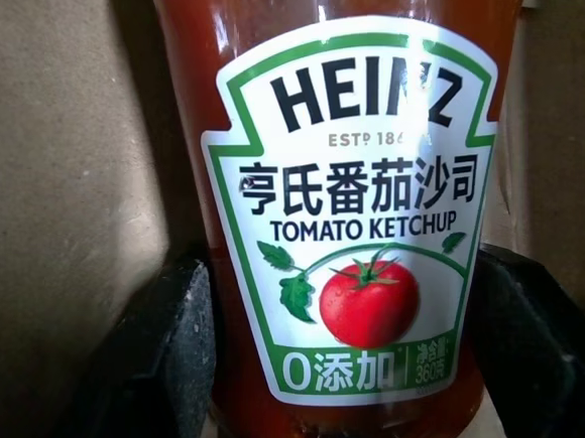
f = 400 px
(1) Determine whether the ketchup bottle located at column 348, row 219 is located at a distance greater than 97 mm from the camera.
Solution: Nope.
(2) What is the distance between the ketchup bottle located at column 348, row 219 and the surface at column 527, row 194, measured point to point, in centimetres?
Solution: 9.5 cm.
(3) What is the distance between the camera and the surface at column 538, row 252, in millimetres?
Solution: 136 mm.
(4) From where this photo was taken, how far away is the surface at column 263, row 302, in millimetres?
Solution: 72 mm.
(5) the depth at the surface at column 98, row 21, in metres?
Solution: 0.085 m.
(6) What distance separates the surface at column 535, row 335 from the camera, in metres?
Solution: 0.064 m.
